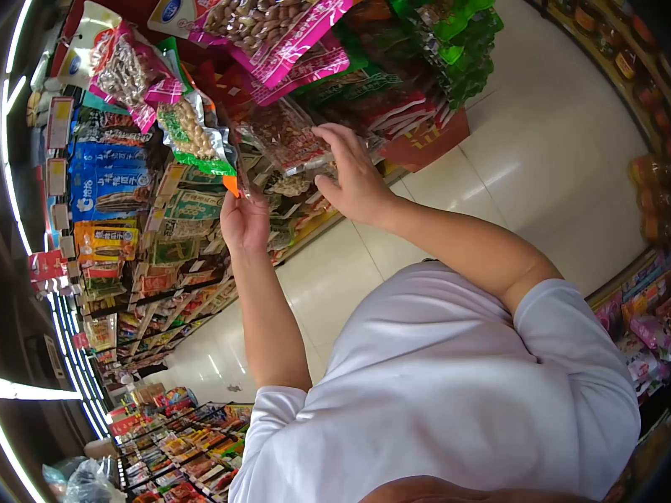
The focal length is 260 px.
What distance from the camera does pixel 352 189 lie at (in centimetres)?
33.5

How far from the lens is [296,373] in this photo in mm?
384

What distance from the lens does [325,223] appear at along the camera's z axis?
1.664 meters

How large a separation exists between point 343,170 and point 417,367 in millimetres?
259

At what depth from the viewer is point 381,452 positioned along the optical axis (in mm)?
170

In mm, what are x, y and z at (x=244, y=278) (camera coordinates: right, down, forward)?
(-145, 44, 395)

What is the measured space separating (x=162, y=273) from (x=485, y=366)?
1.153 metres

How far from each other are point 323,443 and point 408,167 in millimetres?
1327

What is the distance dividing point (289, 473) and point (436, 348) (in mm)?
203

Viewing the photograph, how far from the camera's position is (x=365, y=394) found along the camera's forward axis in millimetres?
238

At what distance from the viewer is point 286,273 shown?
203.6 centimetres

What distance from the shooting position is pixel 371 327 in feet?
1.111

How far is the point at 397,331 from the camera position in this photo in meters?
0.307

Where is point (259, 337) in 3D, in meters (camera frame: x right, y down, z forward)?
(-0.119, 0.136, 0.378)

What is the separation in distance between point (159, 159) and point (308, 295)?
1647 mm

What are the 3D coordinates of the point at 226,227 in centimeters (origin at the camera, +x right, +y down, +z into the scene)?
(-17.4, -3.9, 38.7)

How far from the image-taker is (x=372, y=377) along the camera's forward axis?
0.841 ft

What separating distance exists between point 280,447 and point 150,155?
62.2 cm
